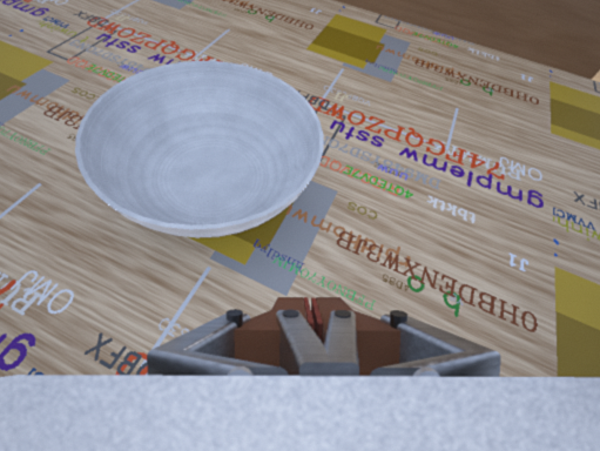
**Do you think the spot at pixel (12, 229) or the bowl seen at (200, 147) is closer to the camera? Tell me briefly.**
The spot at pixel (12, 229), by the look of it.

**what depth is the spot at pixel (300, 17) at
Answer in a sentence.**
The spot at pixel (300, 17) sits about 479 mm away.

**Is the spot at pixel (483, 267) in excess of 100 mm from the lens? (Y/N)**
Y

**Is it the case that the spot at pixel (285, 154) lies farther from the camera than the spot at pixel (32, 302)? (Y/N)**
Y

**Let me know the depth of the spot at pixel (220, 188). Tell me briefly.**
Roughly 287 mm from the viewpoint.

